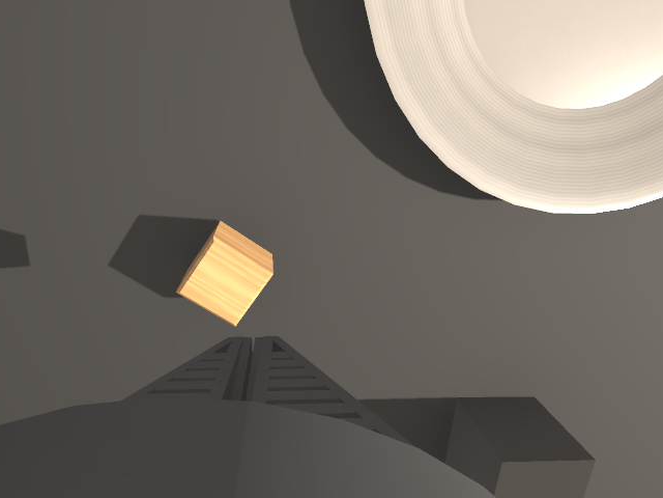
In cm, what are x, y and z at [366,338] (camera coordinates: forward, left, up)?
(21.2, -1.7, -4.6)

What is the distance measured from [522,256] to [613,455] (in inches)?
5.98

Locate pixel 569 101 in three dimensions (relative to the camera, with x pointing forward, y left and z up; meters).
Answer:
(0.187, -0.102, 0.064)

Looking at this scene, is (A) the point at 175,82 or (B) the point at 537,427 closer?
(A) the point at 175,82

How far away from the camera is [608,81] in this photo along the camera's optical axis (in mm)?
187

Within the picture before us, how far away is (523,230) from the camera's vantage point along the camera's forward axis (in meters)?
0.207

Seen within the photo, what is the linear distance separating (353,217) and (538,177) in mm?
80

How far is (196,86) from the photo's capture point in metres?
0.164

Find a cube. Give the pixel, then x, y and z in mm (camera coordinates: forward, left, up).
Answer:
(227,274), at (161, 42, -10)

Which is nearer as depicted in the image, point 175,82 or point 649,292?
point 175,82

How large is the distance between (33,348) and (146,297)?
0.062m

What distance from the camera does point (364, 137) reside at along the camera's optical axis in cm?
18.1

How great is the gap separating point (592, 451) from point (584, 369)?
2.38 inches

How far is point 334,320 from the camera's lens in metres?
0.206

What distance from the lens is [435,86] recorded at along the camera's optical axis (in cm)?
16.6

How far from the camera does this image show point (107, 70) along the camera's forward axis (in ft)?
0.514

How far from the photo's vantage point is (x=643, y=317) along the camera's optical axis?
0.234m
